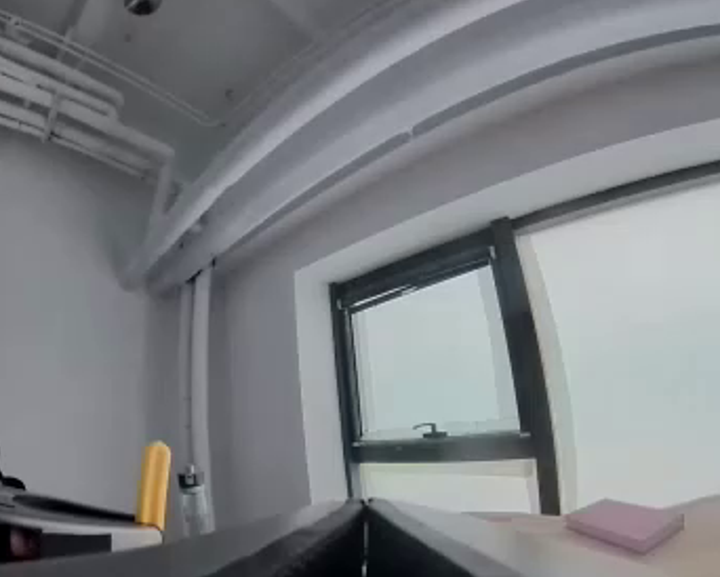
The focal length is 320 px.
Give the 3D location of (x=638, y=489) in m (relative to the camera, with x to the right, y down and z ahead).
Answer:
(1.017, 0.678, 0.769)

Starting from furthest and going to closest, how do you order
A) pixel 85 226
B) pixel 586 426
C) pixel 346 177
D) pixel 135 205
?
pixel 135 205, pixel 85 226, pixel 346 177, pixel 586 426

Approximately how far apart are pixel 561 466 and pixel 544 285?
70.7cm

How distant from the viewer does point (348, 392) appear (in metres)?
1.542

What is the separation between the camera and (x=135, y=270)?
67.32 inches

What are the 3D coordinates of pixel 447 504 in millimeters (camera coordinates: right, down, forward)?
(386, 929, 1156)

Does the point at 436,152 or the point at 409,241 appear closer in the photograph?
the point at 436,152

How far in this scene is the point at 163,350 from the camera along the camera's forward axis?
1917mm

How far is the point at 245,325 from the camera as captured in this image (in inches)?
68.26

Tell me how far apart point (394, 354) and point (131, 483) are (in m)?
1.743

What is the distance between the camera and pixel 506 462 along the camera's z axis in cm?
106.9

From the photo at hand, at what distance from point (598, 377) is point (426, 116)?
110.8 cm

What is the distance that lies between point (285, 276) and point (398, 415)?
0.893m

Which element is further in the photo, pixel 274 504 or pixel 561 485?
pixel 274 504

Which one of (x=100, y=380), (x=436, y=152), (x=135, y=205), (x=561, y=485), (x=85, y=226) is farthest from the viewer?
(x=135, y=205)

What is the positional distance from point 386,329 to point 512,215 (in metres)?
0.787

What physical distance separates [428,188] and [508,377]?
0.814m

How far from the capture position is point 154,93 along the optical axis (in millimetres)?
1869

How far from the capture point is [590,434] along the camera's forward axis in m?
0.939

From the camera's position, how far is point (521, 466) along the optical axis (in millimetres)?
1030

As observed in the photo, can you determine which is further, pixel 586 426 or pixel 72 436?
pixel 72 436

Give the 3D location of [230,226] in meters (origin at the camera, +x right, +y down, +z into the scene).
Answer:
(-0.602, -0.302, 1.449)

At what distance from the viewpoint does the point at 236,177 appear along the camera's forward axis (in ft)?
3.912
